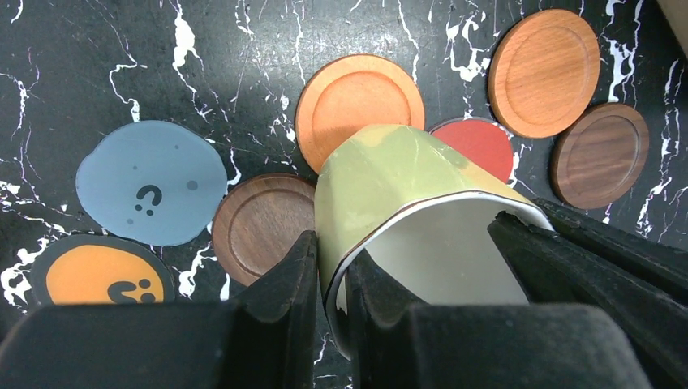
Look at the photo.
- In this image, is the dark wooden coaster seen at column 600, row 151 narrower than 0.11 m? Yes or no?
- Yes
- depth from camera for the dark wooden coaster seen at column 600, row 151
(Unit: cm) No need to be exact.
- About 29 cm
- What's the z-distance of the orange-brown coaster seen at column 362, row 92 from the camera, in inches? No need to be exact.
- About 9 in
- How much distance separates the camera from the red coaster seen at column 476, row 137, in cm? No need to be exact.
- About 26 cm
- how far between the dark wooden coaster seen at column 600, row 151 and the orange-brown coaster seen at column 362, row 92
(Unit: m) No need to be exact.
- About 0.21 m
